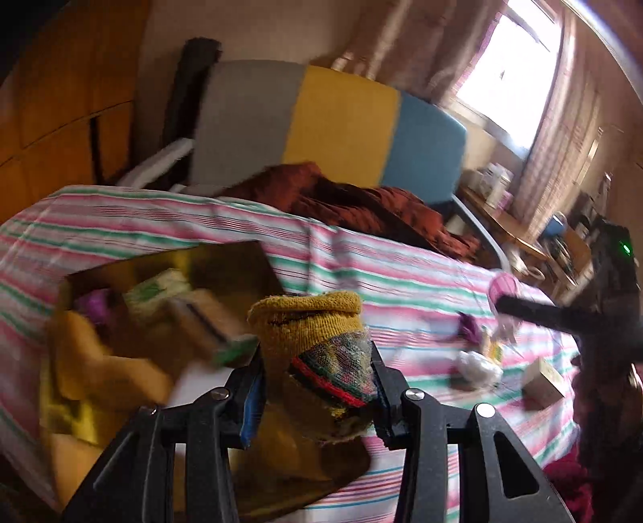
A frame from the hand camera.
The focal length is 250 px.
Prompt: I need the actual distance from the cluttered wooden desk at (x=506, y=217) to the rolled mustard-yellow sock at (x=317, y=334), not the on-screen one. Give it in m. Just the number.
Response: 1.50

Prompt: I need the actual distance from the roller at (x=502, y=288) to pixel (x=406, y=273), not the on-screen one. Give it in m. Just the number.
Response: 0.25

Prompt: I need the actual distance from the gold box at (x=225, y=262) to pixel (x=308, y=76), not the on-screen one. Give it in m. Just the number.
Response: 0.83

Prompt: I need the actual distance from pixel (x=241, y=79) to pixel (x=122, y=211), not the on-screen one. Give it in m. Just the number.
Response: 0.70

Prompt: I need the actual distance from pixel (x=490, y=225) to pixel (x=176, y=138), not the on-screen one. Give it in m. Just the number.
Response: 1.44

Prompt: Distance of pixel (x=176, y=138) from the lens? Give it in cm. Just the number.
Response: 79

